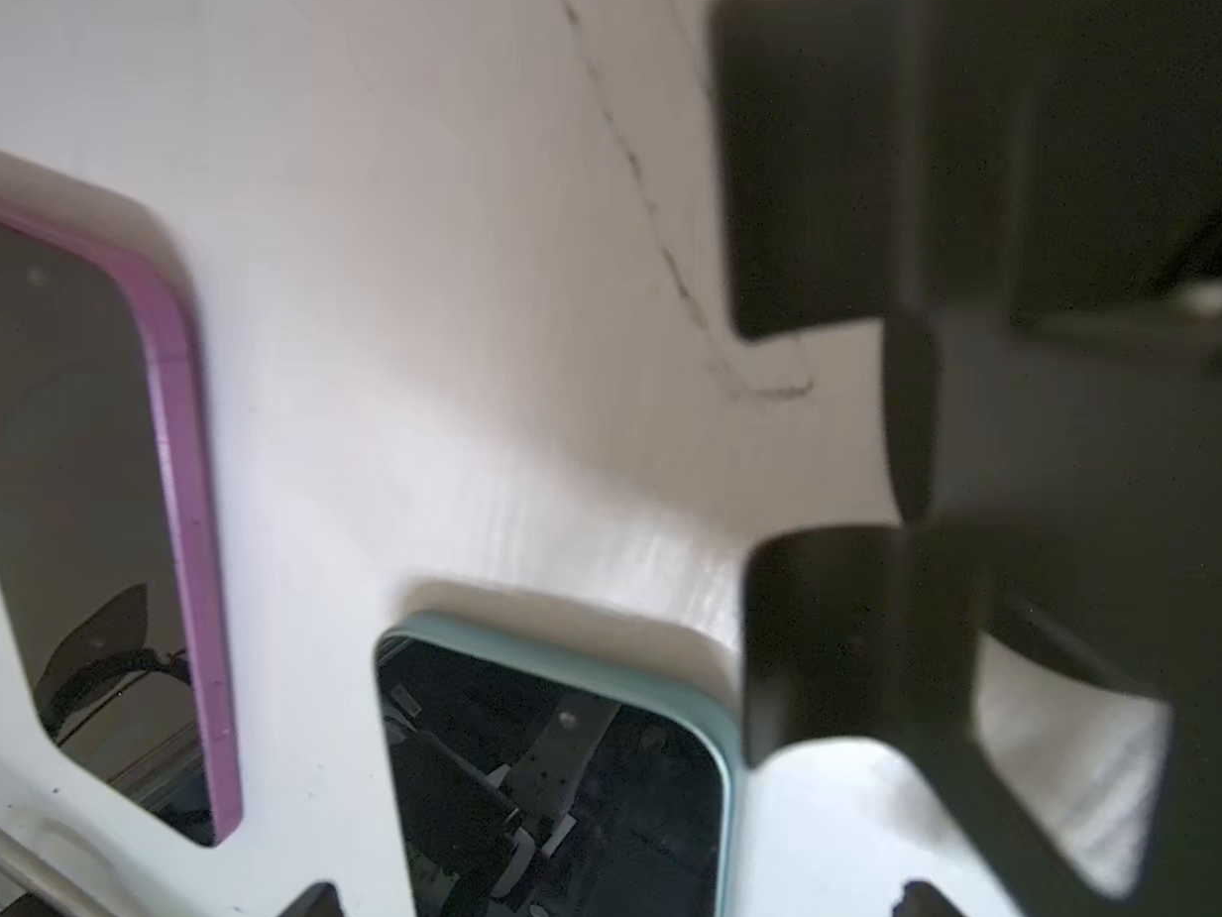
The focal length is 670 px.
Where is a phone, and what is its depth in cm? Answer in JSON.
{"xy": [58, 335], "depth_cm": 12.5}
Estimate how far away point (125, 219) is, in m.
0.12
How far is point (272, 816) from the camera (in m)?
0.18
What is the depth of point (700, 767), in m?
0.10
